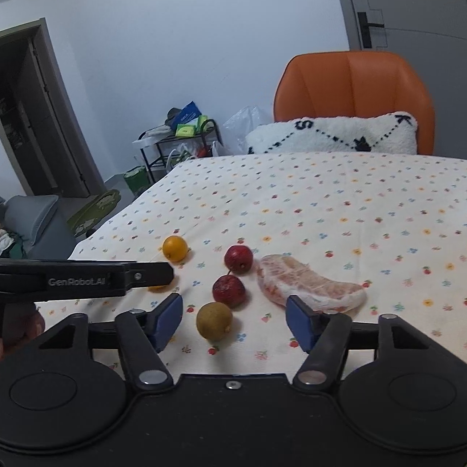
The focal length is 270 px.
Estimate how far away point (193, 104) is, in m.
1.830
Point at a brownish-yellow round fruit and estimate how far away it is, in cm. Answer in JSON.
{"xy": [214, 316], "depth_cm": 17.7}
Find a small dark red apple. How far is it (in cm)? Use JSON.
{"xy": [238, 257], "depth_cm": 22.4}
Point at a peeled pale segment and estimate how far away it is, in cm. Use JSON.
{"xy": [283, 277], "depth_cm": 19.1}
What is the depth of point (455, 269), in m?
0.169
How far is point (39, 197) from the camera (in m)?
1.339
